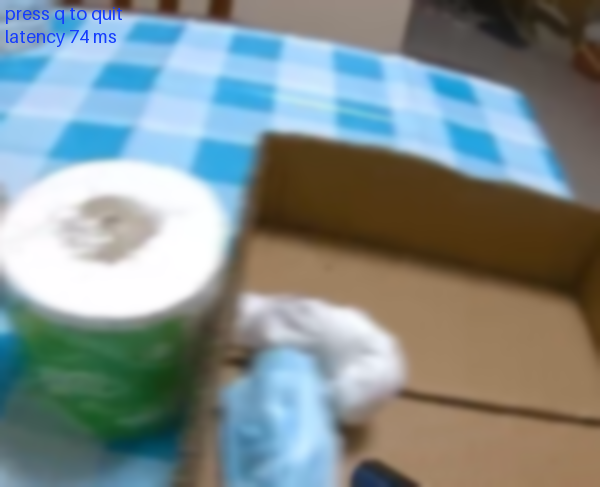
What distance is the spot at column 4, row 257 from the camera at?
~22.1 cm.

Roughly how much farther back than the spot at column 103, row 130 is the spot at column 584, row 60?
~258.2 cm.

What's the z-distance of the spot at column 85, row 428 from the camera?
~26.7 cm.

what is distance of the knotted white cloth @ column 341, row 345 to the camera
~27.7 cm.

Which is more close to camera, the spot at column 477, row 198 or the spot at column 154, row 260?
The spot at column 154, row 260.

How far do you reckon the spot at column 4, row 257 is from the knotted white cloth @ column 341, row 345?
~15.3 cm.

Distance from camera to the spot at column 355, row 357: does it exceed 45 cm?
No.

